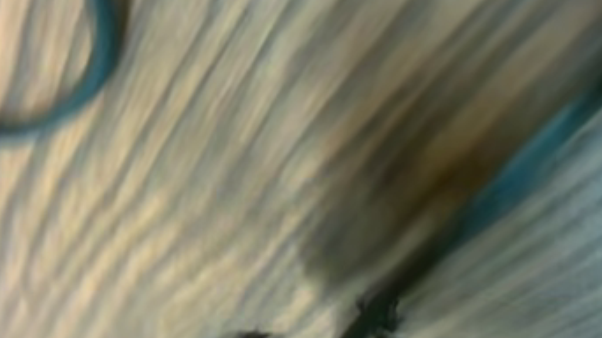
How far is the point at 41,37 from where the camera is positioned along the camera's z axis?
102 mm

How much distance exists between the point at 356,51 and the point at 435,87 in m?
0.012

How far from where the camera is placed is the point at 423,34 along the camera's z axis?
0.073 metres

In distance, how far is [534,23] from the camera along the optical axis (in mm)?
67

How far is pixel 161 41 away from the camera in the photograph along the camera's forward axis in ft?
0.301

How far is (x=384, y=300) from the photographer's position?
109 mm

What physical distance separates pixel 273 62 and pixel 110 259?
0.078 metres

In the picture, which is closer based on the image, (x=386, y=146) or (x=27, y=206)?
(x=386, y=146)

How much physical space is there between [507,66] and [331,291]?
6.0 cm

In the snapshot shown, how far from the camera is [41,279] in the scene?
0.162 m

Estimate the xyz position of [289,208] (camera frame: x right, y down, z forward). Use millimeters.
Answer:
(-2, 7, 104)

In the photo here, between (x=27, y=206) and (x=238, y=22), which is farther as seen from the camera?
(x=27, y=206)

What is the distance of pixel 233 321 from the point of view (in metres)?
0.135

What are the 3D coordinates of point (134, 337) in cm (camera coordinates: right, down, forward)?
(-4.6, 4.6, 16.0)

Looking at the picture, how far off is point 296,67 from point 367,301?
0.051m

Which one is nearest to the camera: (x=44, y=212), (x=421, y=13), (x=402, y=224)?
(x=421, y=13)

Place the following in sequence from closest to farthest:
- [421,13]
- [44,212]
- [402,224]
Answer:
[421,13] → [402,224] → [44,212]

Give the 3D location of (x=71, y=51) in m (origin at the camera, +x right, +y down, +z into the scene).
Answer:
(-0.040, -0.021, 0.102)

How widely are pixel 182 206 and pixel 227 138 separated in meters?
0.024

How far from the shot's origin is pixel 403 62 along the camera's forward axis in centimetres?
7.7

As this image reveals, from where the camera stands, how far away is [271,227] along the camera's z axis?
10.9cm

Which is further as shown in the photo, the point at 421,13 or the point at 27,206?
the point at 27,206
